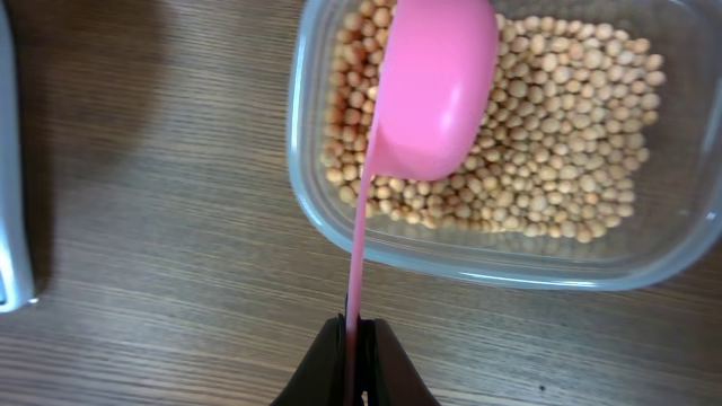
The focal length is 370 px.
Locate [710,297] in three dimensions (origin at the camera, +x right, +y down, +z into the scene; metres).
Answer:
(0.204, 0.055, 0.209)

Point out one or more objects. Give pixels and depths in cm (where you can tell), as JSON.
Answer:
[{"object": "pink scoop", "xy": [434, 91], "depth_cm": 11.5}, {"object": "clear container", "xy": [632, 265]}]

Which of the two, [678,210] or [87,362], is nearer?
[678,210]

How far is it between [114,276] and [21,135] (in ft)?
0.309

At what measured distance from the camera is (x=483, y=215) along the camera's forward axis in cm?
16.2

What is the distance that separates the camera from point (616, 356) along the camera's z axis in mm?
218

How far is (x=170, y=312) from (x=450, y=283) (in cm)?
17.0

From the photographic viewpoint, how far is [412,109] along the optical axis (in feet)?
0.380

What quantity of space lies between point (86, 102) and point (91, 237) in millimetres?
78

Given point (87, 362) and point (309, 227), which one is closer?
point (309, 227)

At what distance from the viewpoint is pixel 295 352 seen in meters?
0.224

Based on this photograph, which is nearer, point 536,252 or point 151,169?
point 536,252

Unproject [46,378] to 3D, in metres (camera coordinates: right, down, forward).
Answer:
(-0.200, 0.113, 0.233)

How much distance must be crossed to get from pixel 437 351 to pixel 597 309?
3.82 inches

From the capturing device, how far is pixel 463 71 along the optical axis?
4.48 inches

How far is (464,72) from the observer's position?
0.374ft

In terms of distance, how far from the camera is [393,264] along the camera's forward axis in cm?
13.8

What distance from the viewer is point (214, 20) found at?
19.1 cm
